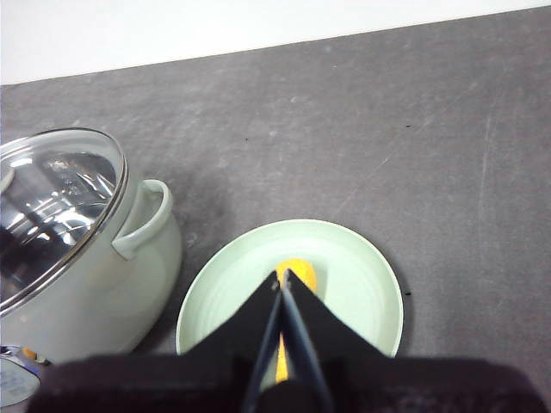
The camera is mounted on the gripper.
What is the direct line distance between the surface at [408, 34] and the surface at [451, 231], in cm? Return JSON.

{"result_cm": 43.0}

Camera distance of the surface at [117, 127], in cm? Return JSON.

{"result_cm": 68.9}

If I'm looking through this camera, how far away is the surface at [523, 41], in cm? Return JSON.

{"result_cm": 57.0}

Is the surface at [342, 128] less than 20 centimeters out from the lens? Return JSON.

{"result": false}

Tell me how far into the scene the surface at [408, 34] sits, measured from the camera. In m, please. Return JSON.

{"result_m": 0.667}

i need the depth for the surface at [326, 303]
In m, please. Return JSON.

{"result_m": 0.359}

